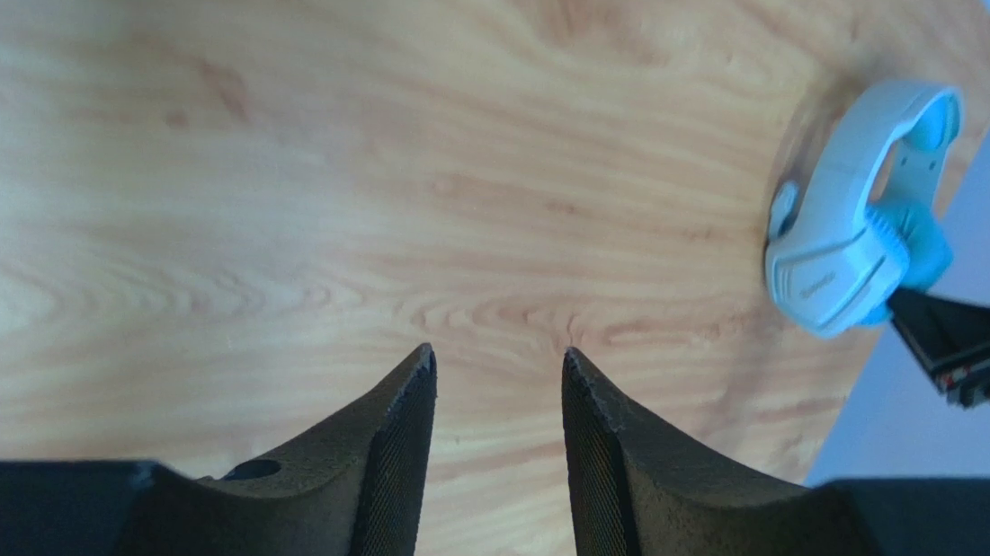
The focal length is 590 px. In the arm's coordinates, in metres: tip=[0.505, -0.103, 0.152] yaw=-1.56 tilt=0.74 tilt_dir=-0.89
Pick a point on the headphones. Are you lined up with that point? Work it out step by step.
Headphones: pixel (856, 228)
Where the gripper would land if it went straight down: (312, 211)
Gap right in the image ≈ 0.372 m
Gap up in the image ≈ -0.065 m
Image right, in the arm's axes = (cos(yaw), sin(yaw)) = (cos(-1.56), sin(-1.56)) = (0.011, -1.000)
Image up, in the arm's axes = (-sin(yaw), cos(yaw)) = (1.000, 0.011)
Move = gap right · image right + gap up · image up = 0.372 · (0.011, -1.000) + (-0.065) · (1.000, 0.011) = (-0.061, -0.373) m
Target = tip + move = (0.505, -0.103) + (-0.061, -0.373) = (0.444, -0.476) m
Distance to move = √((-0.061)² + (-0.373)²) = 0.378 m
Lined up (within 0.02 m)? 0.378 ≥ 0.02, so no
